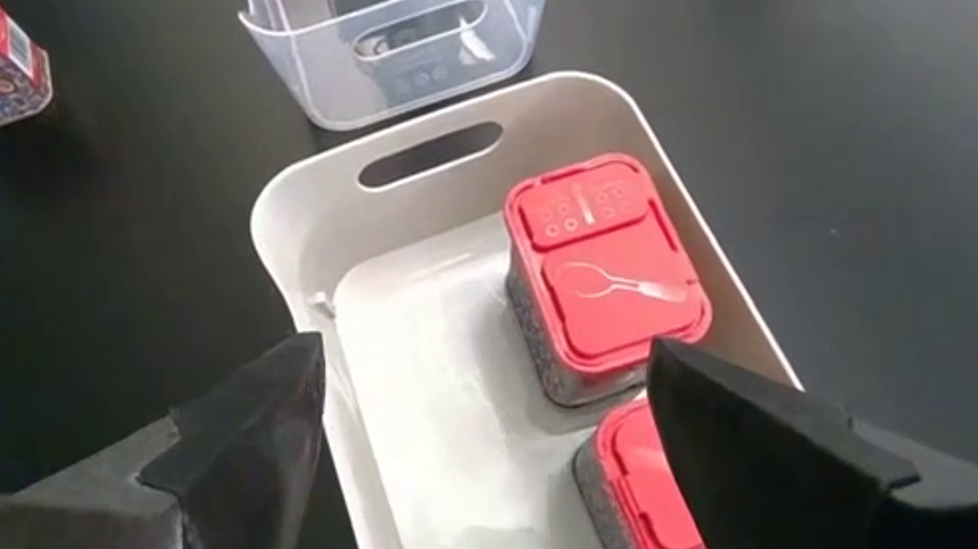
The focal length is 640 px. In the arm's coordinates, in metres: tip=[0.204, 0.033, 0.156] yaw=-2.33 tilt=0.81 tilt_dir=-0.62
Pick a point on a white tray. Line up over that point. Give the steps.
White tray: at (453, 444)
Spot straight below the gripper: (512, 471)
Offset right in the picture ≈ -0.022 m
Offset up in the picture ≈ 0.010 m
Picture right, in the arm's axes = (cos(yaw), sin(yaw)) = (cos(-2.33), sin(-2.33)) = (-0.688, -0.725)
Picture up, in the arm's axes = (-sin(yaw), cos(yaw)) = (0.725, -0.688)
Move = offset right × picture right + offset up × picture up = -0.022 × (-0.688, -0.725) + 0.010 × (0.725, -0.688) = (0.022, 0.009) m
Target = tip + move = (0.204, 0.033) + (0.022, 0.009) = (0.226, 0.042) m
Distance to move = √(0.022² + 0.009²) = 0.024 m
Lined up before moving (within 0.02 m)? 0.024 ≥ 0.02, so no
